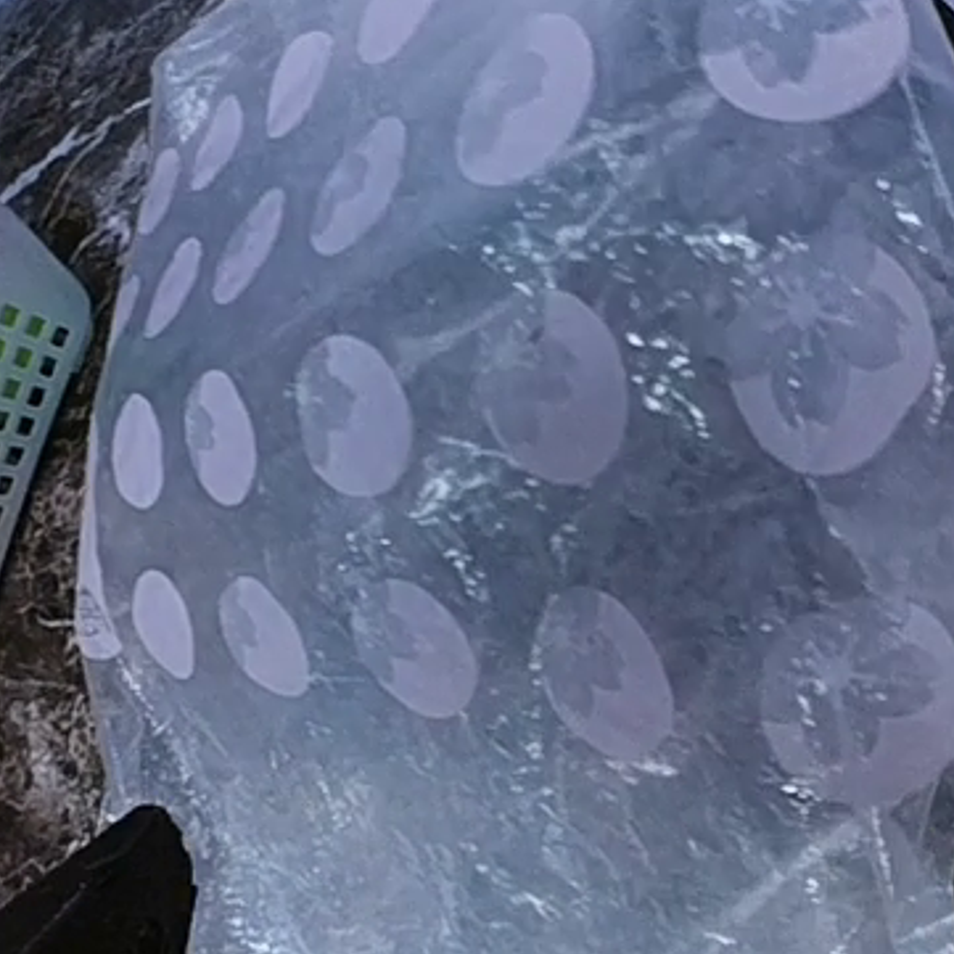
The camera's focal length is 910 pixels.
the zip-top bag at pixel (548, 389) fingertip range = 6.3 cm
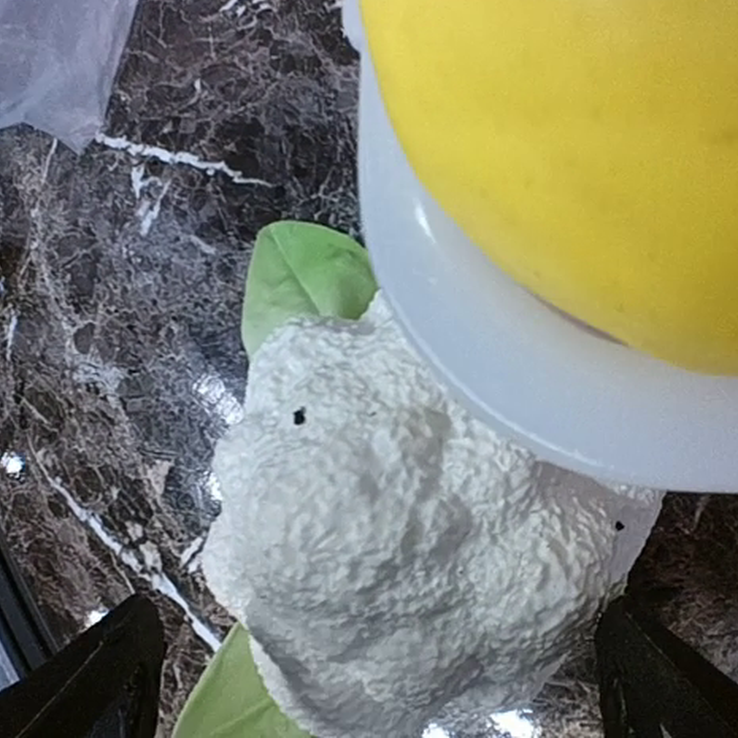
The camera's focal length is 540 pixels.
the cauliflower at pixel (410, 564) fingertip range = 1.7 cm
